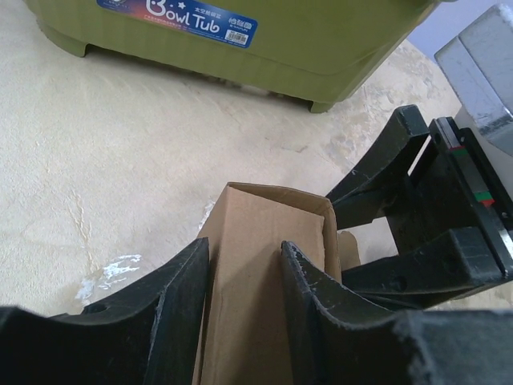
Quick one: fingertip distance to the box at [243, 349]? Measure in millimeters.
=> 45 millimeters
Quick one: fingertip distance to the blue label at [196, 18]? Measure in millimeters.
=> 194 millimeters
